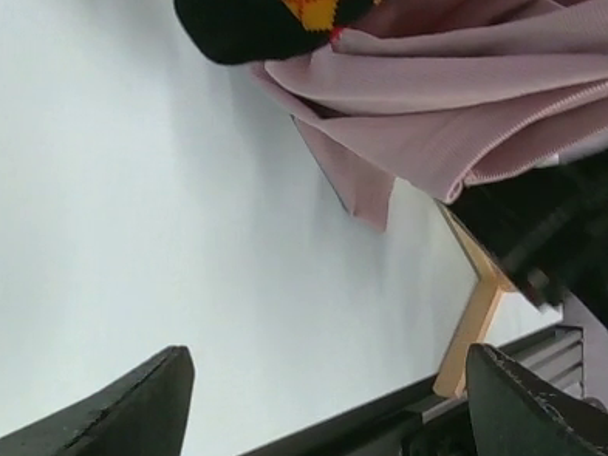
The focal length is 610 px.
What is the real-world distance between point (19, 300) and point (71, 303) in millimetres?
24

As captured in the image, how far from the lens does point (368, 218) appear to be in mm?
455

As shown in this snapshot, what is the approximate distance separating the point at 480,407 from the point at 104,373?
0.217 m

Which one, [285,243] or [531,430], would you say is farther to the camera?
[285,243]

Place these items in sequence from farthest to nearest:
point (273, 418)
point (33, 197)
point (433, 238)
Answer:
point (433, 238) > point (273, 418) > point (33, 197)

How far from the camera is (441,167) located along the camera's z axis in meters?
0.281

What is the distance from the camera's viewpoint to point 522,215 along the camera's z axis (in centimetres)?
33.0

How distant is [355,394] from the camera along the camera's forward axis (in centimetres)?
44.1

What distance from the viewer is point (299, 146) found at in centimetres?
40.6

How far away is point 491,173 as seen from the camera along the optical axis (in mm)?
289

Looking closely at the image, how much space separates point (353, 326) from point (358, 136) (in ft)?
0.573

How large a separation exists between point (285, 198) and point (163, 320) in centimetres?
11.8

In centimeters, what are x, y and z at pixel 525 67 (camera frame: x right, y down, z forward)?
(9.1, -6.7, 25.1)

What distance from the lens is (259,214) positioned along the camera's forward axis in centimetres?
37.7

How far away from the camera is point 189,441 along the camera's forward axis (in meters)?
0.330

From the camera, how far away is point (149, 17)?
32.5 centimetres

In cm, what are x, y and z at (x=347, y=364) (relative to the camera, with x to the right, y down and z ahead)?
(3.1, 9.9, 43.6)

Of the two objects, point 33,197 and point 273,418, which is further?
point 273,418

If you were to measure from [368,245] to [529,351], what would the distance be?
33.3cm

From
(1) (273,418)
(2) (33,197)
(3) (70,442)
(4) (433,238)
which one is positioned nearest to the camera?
(3) (70,442)

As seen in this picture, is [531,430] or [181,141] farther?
[181,141]

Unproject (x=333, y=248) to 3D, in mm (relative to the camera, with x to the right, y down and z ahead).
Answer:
(20, 13, 427)

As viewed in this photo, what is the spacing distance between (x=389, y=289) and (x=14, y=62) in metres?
0.303
